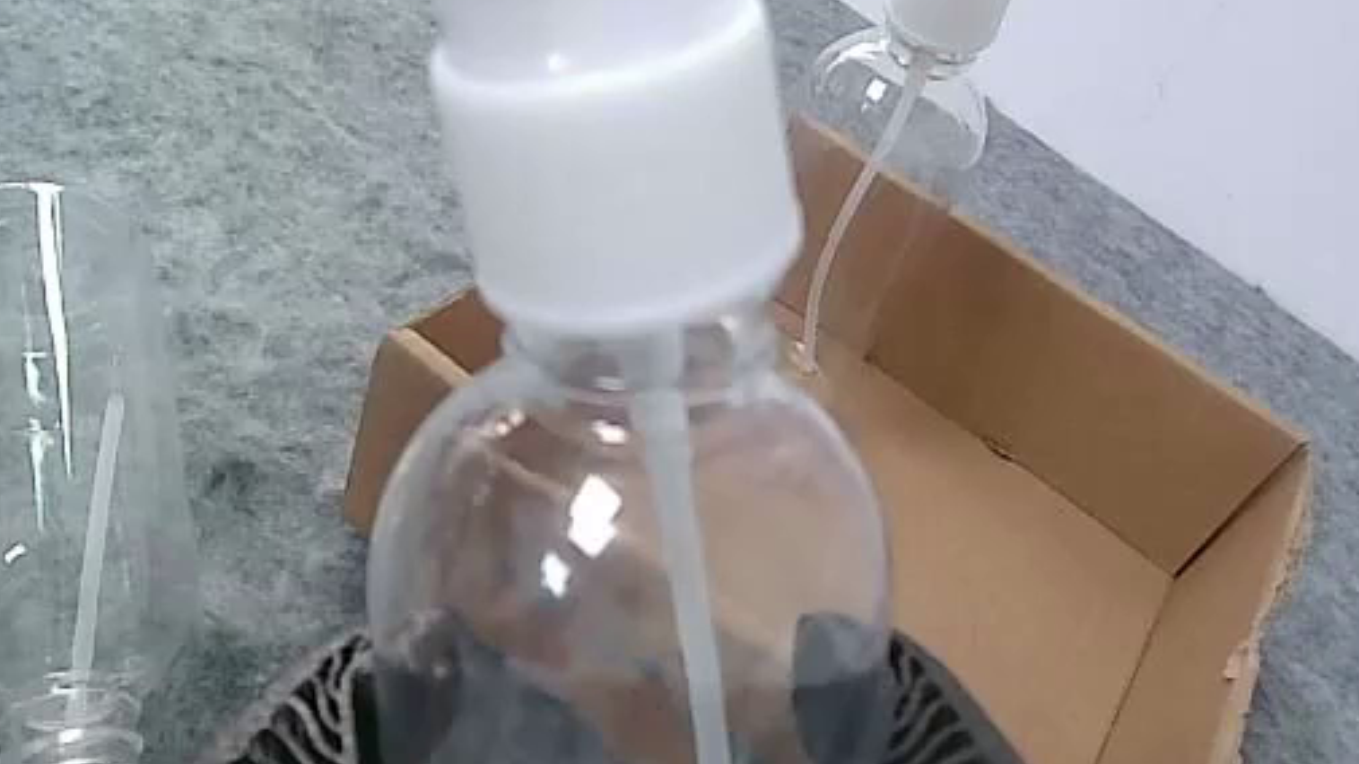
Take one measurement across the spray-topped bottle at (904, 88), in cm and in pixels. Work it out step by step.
True span ≈ 3.9 cm
Opposite edges: (814, 68), (985, 107)
Apparent span = √((985 − 814)² + (107 − 68)²) = 175 px
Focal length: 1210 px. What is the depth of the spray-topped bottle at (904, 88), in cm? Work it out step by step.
Depth = focal length × true span / apparent span = 1210 × 3.9 / 175 = 27.0 cm
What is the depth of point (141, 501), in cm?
23.9
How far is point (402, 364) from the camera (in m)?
0.22
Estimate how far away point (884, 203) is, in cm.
27.7
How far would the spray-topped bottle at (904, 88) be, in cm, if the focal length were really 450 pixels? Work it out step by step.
Depth = focal length × true span / apparent span = 450 × 3.9 / 175 = 10.0 cm
